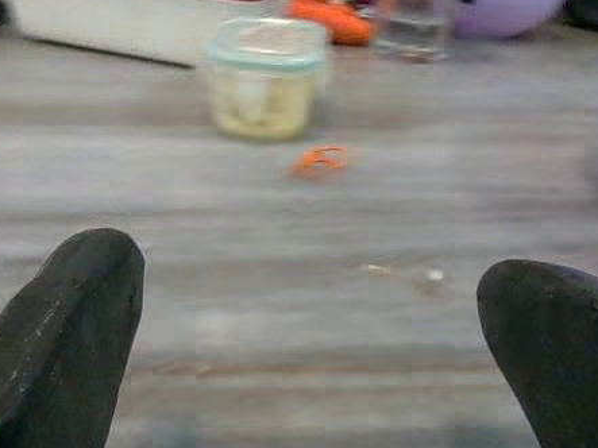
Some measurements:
The breadth of the small lidded tub is about 65 millimeters.
Looking through the camera, the small lidded tub is about 269 millimeters away.
